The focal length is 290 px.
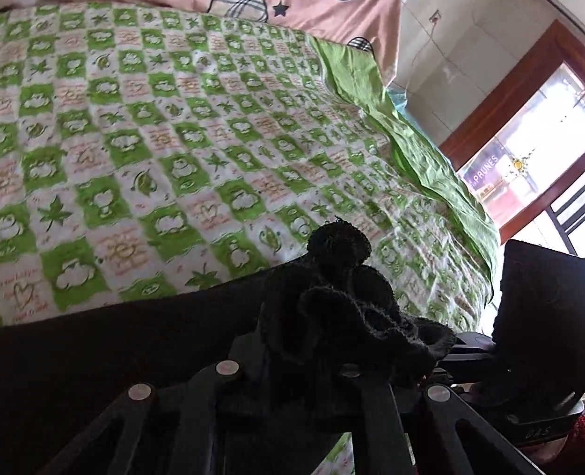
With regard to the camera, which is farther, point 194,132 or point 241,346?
point 194,132

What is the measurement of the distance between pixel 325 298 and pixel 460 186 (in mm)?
791

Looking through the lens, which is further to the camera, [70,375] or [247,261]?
[247,261]

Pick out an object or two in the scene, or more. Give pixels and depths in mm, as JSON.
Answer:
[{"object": "bed", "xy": [157, 135], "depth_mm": 250}]

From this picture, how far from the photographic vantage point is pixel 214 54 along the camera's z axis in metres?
0.378

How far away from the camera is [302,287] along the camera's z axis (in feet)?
0.309

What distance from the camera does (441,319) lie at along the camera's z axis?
1.007ft

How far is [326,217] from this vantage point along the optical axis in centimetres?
31.1

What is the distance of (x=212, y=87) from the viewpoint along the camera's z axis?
357 mm

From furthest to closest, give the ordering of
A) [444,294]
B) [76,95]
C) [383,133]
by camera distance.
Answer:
[383,133]
[444,294]
[76,95]

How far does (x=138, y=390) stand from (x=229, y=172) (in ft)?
0.771

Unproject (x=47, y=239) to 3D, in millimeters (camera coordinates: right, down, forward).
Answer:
(-164, 1, 142)

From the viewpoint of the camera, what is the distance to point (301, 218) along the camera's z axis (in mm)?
290

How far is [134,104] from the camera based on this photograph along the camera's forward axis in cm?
25.5

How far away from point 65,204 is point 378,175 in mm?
421

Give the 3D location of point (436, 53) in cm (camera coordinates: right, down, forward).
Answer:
(92.7, -118.1, 140.1)

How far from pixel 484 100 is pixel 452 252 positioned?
1.715 metres

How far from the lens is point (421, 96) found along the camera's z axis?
5.645 feet
